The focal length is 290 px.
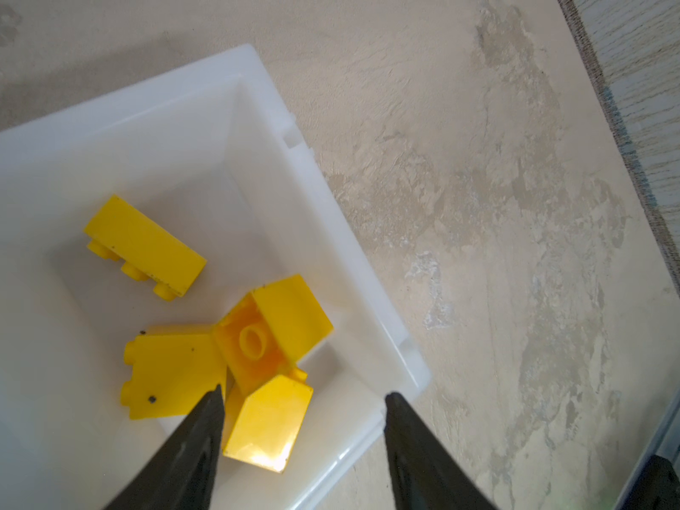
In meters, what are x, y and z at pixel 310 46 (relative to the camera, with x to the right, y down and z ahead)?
(-0.022, -0.138, 0.197)

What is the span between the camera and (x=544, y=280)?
0.944ft

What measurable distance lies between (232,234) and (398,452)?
0.128 m

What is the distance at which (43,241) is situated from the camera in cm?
11.0

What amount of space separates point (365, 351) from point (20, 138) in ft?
0.469

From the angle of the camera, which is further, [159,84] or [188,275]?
[188,275]

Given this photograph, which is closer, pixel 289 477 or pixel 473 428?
pixel 289 477

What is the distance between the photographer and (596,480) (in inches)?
11.55

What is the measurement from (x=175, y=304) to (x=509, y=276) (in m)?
0.263

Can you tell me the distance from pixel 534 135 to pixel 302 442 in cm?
32.4

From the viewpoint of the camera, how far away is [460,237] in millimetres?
246

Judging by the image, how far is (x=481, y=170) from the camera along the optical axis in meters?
0.263

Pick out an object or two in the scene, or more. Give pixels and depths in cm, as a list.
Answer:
- white bin (88, 119): 7.4 cm

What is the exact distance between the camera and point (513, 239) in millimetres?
274

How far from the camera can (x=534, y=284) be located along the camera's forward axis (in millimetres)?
281

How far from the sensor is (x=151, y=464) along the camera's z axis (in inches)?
2.40

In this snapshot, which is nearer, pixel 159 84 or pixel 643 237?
pixel 159 84

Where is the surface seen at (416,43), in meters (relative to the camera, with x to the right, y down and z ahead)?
(0.062, -0.165, 0.242)
